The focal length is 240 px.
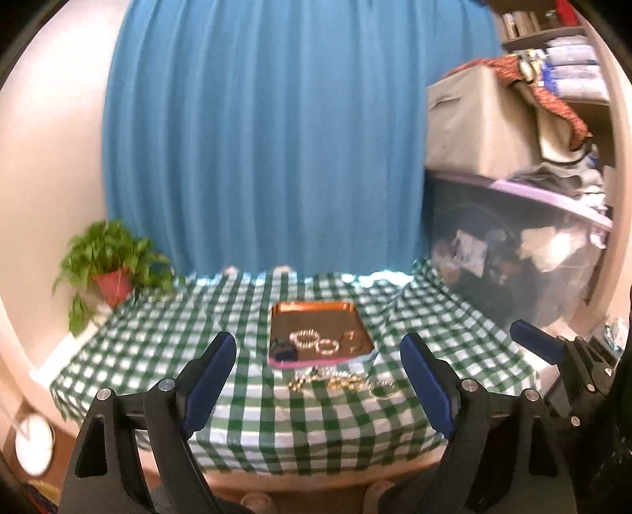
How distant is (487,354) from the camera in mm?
497

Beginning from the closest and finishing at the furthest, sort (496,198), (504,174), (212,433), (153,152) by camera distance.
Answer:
(212,433) → (504,174) → (496,198) → (153,152)

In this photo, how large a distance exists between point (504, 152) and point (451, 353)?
1.785 ft

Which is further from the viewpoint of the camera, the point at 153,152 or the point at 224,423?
the point at 153,152

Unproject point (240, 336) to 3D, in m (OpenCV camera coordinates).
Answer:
(-0.196, 0.178, 0.589)

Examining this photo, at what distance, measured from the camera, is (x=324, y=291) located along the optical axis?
834 millimetres

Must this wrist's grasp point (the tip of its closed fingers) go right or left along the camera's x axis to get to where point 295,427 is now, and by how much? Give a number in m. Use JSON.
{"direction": "left", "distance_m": 0.037}

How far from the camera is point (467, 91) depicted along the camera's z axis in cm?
43.3

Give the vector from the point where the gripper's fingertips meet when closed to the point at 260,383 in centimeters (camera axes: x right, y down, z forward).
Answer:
(-11.7, 20.7, 32.7)

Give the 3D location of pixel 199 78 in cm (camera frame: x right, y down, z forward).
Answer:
(-39.4, -63.6, 55.8)

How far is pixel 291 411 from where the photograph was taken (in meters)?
0.40

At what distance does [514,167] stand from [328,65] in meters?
0.65

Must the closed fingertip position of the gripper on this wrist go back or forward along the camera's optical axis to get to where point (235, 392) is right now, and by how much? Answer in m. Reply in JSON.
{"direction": "forward", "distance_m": 0.295}

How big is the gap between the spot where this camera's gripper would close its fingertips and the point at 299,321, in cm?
55.6

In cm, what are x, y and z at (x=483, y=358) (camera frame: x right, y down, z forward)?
(42.9, 23.4, 48.5)

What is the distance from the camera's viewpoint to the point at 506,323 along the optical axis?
19.90 inches

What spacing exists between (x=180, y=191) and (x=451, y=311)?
1.01 meters

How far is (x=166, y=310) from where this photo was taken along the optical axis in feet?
2.20

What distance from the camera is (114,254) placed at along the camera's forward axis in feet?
1.89

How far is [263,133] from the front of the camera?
72.0 cm

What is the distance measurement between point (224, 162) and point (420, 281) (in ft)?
2.83

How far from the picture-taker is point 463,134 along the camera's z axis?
50.3cm

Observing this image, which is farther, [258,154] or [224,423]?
[258,154]

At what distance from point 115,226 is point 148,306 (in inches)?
12.04

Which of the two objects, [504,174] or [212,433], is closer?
[212,433]

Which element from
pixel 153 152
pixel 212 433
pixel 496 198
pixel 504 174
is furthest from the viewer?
pixel 153 152

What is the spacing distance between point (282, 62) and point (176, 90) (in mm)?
385
